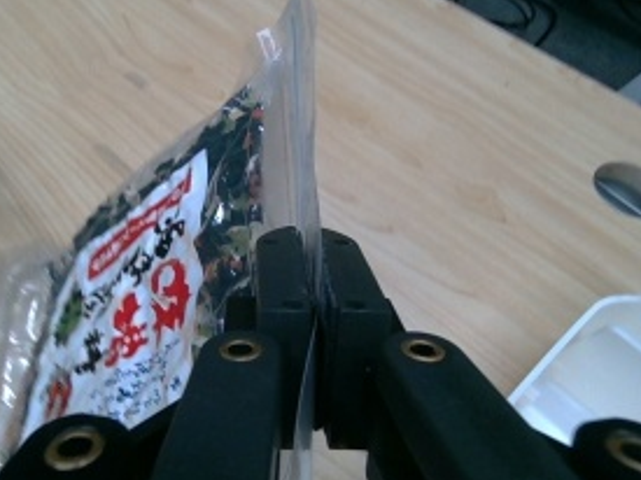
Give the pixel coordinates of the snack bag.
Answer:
(150, 276)

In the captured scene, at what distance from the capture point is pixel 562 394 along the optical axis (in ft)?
0.915

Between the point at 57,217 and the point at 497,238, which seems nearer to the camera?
the point at 57,217

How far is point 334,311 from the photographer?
82 mm

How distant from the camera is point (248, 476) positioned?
50 mm

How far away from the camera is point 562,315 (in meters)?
0.315

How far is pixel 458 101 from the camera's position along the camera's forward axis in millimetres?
405

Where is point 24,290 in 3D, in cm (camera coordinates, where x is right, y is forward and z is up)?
(-17.6, 28.1, -3.0)

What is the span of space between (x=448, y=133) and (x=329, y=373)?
1.086 ft

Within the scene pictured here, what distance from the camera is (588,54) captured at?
1.462m

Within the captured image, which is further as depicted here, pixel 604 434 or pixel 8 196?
pixel 8 196

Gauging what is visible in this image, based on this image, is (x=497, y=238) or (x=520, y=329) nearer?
(x=520, y=329)

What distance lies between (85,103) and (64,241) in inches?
4.89

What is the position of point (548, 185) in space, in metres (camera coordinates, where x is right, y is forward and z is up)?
(0.154, 0.369, 0.037)

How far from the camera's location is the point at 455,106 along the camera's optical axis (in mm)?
403

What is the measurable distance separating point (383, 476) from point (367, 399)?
0.012m

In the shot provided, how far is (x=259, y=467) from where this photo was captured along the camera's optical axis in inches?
2.03

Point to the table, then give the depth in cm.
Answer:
(465, 147), 38.0 cm

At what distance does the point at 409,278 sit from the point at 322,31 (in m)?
0.241
